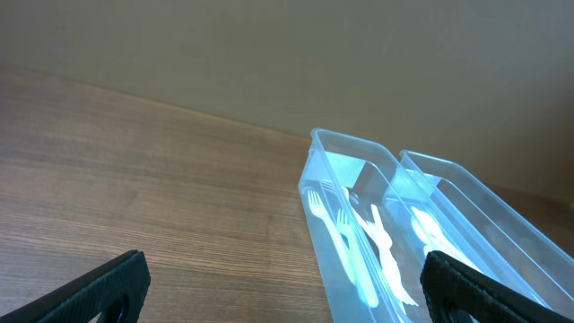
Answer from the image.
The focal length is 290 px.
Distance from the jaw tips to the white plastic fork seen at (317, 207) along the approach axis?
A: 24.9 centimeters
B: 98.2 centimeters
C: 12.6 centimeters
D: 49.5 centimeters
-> A
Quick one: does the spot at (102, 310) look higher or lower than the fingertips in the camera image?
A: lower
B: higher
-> A
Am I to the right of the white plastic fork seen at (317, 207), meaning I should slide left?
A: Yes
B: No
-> B
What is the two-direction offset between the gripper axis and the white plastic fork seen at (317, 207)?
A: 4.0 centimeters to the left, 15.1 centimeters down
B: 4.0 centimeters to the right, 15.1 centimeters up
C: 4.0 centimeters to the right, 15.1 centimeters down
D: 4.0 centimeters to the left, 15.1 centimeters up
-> C
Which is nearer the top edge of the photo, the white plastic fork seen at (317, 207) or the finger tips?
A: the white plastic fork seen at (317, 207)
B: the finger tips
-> A
